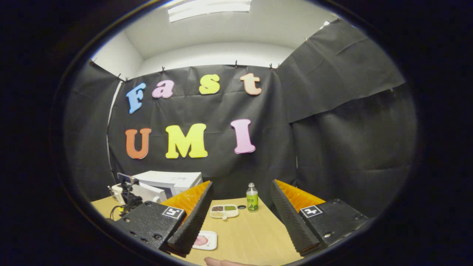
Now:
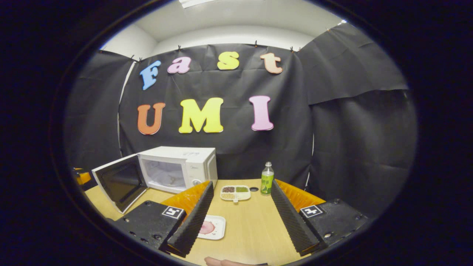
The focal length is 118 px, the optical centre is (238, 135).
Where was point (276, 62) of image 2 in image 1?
[255, 82]
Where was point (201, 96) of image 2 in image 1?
[185, 122]
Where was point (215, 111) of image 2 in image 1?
[198, 136]
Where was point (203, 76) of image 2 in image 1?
[185, 101]
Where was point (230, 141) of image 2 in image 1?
[215, 165]
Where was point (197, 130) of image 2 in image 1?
[183, 155]
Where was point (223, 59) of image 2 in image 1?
[205, 83]
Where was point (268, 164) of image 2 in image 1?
[251, 184]
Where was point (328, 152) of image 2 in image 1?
[311, 166]
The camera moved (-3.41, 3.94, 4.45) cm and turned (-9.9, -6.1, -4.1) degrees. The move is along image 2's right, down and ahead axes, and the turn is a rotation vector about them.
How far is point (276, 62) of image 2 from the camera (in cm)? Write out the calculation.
In image 1: (255, 82)
Lens distortion: too large to triangulate
Depth ~ 83.2 cm
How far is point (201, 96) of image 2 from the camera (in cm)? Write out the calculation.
In image 1: (185, 122)
Lens distortion: too large to triangulate
Depth ~ 83.0 cm
